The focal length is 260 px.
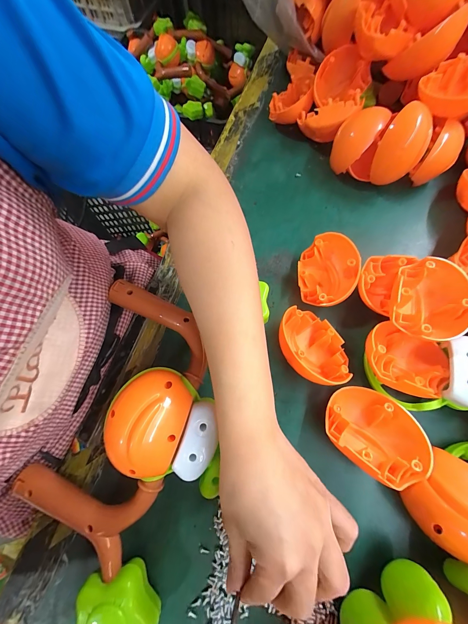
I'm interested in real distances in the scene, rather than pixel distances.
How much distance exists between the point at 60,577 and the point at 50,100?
0.387m

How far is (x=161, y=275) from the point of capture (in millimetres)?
347

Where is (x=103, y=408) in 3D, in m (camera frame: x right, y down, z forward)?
(-0.148, 0.110, 0.291)

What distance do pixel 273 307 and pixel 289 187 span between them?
20.0cm

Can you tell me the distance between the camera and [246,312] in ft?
0.656

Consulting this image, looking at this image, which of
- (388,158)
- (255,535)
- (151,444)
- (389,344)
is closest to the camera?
(255,535)

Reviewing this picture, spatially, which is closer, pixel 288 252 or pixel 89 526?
pixel 89 526

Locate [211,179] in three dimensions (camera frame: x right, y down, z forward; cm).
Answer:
(-1.7, -10.1, 19.5)

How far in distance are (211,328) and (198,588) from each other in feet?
0.809

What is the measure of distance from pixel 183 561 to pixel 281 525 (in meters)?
0.158

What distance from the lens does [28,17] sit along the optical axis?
0.109 meters

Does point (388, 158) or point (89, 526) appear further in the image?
point (388, 158)

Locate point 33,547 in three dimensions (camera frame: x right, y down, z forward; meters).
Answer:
(-0.200, 0.235, 0.254)

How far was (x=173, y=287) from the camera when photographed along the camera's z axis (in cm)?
34.4

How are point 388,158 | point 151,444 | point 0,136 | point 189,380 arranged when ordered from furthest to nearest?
point 388,158, point 189,380, point 151,444, point 0,136

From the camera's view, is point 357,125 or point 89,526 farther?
point 357,125

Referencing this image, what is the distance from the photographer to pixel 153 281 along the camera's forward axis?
0.343 metres

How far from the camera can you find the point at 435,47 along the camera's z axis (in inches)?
14.06

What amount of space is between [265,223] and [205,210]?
20.0cm

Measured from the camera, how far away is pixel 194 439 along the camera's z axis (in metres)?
0.227

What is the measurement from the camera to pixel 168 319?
11.18 inches

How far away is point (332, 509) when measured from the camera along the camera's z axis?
18.8 cm

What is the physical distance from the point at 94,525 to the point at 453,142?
0.600 meters
